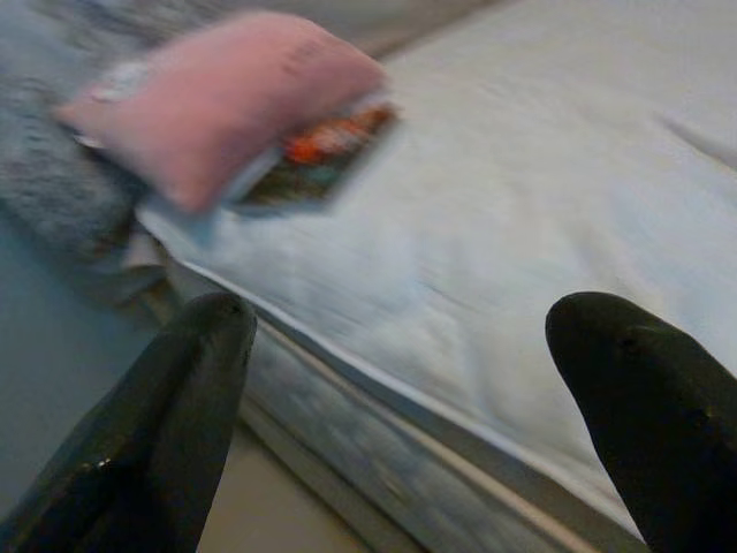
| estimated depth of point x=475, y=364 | 0.29 metres |
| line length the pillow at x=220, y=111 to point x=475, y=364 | 0.45 metres |
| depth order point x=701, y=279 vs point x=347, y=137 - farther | Point x=347, y=137 |
